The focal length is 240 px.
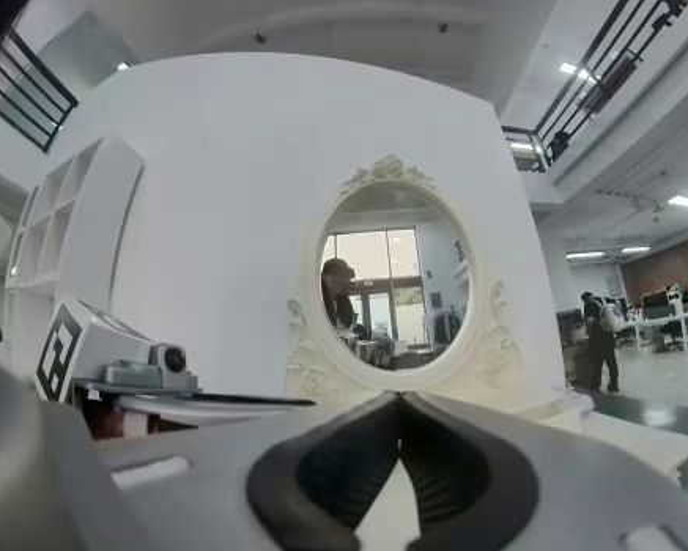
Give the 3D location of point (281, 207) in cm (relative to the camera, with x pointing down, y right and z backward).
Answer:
(-21.4, -20.3, -74.8)

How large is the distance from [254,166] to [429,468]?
3.046 feet

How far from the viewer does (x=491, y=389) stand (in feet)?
1.734

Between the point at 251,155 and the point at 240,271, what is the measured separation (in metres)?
0.435

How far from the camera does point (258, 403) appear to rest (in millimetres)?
116

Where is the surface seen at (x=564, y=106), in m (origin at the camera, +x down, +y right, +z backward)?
(-2.341, 2.772, -1.865)

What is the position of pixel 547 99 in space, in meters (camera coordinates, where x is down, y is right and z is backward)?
(-3.348, 3.519, -2.716)

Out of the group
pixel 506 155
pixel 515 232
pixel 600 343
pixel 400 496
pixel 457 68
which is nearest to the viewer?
pixel 400 496

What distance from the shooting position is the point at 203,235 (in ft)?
2.463

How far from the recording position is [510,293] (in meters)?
0.596

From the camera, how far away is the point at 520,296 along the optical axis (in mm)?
593

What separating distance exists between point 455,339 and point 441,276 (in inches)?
7.70

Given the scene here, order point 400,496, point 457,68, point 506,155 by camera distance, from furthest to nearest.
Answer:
1. point 457,68
2. point 506,155
3. point 400,496

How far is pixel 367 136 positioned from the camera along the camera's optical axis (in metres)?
0.794

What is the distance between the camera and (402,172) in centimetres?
70.7

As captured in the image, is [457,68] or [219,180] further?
[457,68]

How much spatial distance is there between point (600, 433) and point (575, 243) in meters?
4.959

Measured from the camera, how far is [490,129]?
0.776 metres

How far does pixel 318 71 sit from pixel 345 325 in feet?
3.738

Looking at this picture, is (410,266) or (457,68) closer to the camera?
(410,266)

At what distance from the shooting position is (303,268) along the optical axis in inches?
27.18

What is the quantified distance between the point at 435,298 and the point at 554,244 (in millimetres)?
4208
